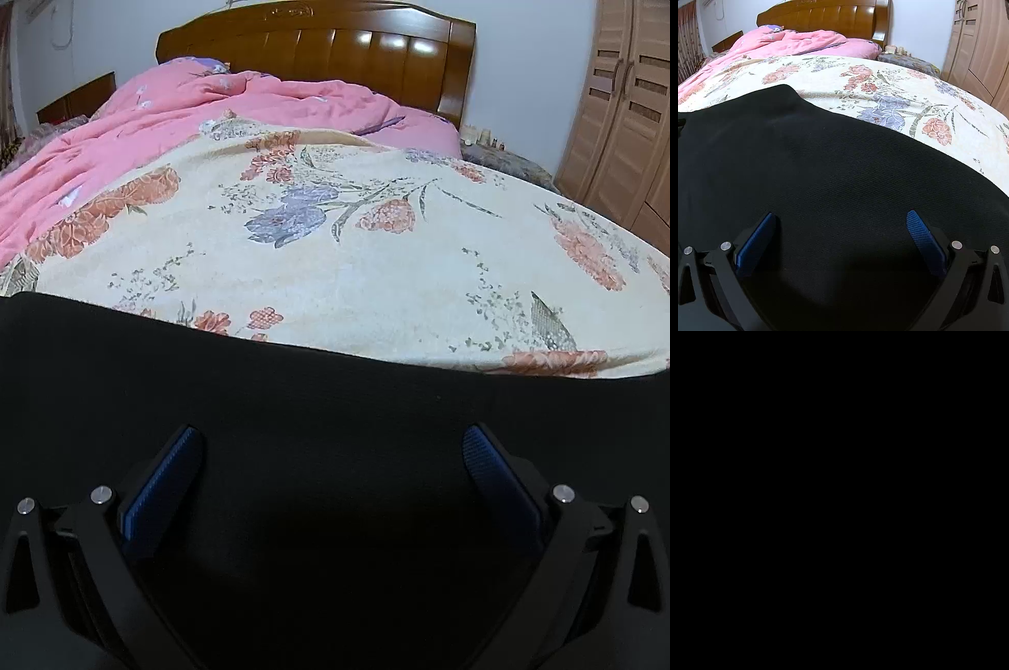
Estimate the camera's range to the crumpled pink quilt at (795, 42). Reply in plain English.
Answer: 84.8 centimeters.
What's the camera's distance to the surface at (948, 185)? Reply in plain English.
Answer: Estimated at 11.3 centimeters.
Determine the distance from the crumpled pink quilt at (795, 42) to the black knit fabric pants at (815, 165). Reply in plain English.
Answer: Around 120.1 centimeters, point to point.
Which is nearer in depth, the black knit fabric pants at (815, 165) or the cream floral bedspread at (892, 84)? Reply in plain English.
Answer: The black knit fabric pants, by the look of it.
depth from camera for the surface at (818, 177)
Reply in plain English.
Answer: Roughly 12.3 centimeters from the viewpoint.
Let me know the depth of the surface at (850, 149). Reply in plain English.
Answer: About 13.2 centimeters.
